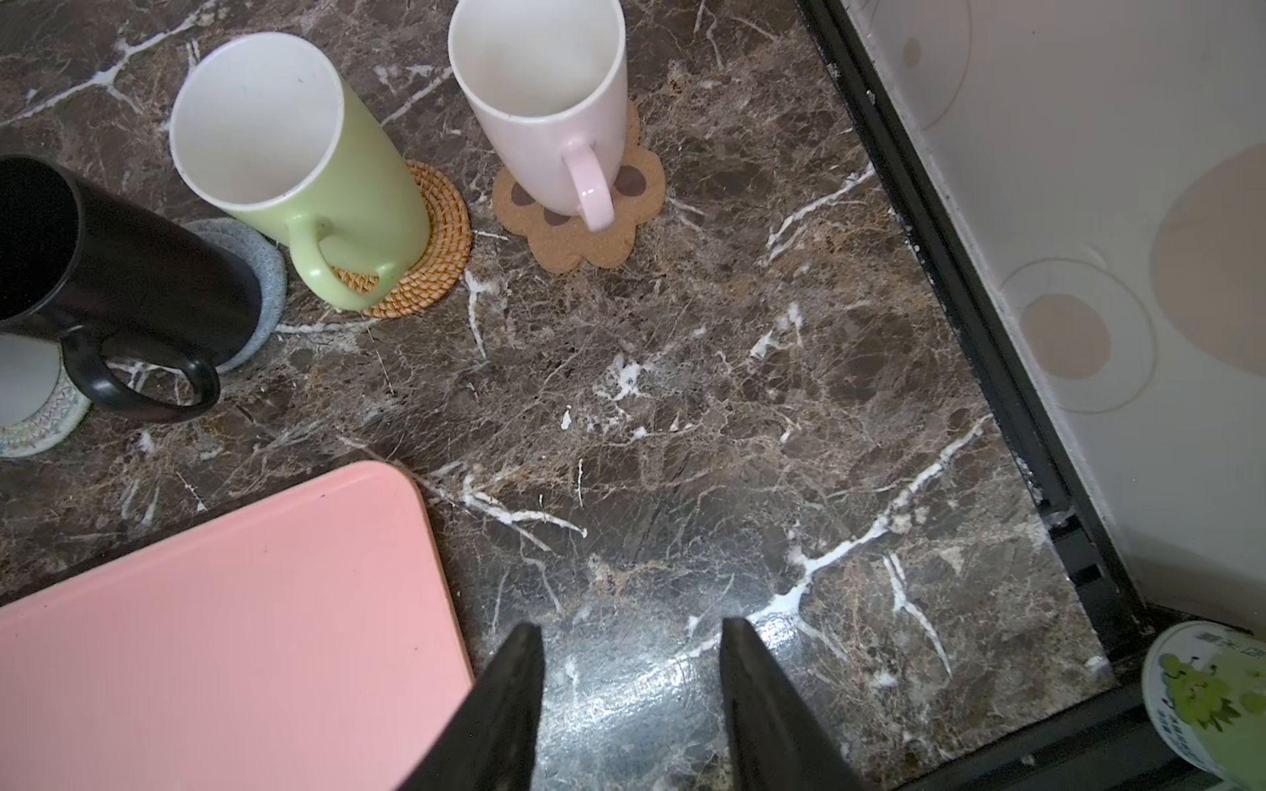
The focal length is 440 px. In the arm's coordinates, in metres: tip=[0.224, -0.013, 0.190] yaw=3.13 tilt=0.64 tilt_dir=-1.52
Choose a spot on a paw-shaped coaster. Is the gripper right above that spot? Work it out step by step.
Paw-shaped coaster: pixel (564, 242)
Where the gripper would land: (647, 534)
Gap right in the picture ≈ -0.055 m
Gap up in the picture ≈ 0.176 m
Picture right, in the arm's axes = (cos(yaw), sin(yaw)) = (cos(3.13), sin(3.13)) = (-1.000, 0.012)
Picture up, in the arm's axes = (-sin(yaw), cos(yaw)) = (-0.012, -1.000)
Move = gap right · picture right + gap up · picture up = -0.055 · (-1.000, 0.012) + 0.176 · (-0.012, -1.000) = (0.053, -0.177) m
Goal = tip + move = (0.224, -0.013) + (0.053, -0.177) = (0.277, -0.190) m
Length of the move = √(0.053² + (-0.177)²) = 0.185 m
Lined up (within 0.02 m)? 0.185 ≥ 0.02, so no
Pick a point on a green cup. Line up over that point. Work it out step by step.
Green cup: pixel (283, 152)
Where the gripper would land: (647, 534)
Gap right in the picture ≈ -0.201 m
Gap up in the picture ≈ 0.198 m
Picture right, in the arm's axes = (cos(yaw), sin(yaw)) = (cos(3.13), sin(3.13)) = (-1.000, 0.012)
Picture up, in the arm's axes = (-sin(yaw), cos(yaw)) = (-0.012, -1.000)
Move = gap right · picture right + gap up · picture up = -0.201 · (-1.000, 0.012) + 0.198 · (-0.012, -1.000) = (0.199, -0.200) m
Goal = tip + move = (0.224, -0.013) + (0.199, -0.200) = (0.423, -0.213) m
Length of the move = √(0.199² + (-0.200)²) = 0.282 m
Lined up before the move (within 0.02 m)? 0.282 ≥ 0.02, so no
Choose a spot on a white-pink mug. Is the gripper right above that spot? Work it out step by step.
White-pink mug: pixel (534, 53)
Where the gripper would land: (647, 534)
Gap right in the picture ≈ -0.060 m
Gap up in the picture ≈ 0.242 m
Picture right, in the arm's axes = (cos(yaw), sin(yaw)) = (cos(3.13), sin(3.13)) = (-1.000, 0.012)
Picture up, in the arm's axes = (-sin(yaw), cos(yaw)) = (-0.012, -1.000)
Move = gap right · picture right + gap up · picture up = -0.060 · (-1.000, 0.012) + 0.242 · (-0.012, -1.000) = (0.057, -0.243) m
Goal = tip + move = (0.224, -0.013) + (0.057, -0.243) = (0.281, -0.256) m
Length of the move = √(0.057² + (-0.243)²) = 0.250 m
Lined up (within 0.02 m)? 0.250 ≥ 0.02, so no
